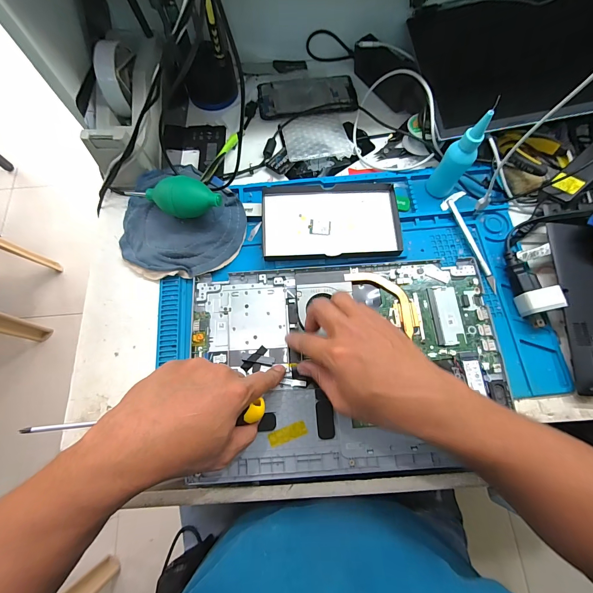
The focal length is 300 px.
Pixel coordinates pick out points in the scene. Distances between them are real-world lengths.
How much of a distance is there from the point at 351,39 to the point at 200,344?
0.531m

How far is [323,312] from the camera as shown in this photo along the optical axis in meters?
0.295

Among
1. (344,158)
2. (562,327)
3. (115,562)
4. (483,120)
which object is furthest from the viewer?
(115,562)

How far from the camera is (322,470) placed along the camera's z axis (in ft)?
1.057

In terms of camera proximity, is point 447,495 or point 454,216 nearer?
point 454,216

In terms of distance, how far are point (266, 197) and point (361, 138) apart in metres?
0.191

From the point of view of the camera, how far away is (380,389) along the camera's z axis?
245mm

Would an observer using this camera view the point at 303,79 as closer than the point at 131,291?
No

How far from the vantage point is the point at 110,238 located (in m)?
0.418

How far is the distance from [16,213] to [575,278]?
1896 millimetres

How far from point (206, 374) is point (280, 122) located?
405mm

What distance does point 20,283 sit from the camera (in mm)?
1282

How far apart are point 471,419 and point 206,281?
12.42 inches

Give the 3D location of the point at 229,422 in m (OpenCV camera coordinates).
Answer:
(-0.055, 0.103, 0.248)

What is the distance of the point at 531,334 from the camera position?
0.368m

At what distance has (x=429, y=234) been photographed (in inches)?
16.31

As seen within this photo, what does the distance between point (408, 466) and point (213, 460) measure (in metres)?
0.206

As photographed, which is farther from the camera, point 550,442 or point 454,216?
point 454,216

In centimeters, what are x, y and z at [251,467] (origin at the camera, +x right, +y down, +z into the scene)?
(-4.8, 18.4, 32.5)

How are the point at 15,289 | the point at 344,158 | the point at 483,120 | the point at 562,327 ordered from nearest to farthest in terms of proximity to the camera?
the point at 483,120 → the point at 562,327 → the point at 344,158 → the point at 15,289

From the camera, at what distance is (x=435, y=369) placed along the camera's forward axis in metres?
0.260

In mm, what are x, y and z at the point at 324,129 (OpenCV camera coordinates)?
(44, -259, 469)

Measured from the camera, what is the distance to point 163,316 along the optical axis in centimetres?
38.0
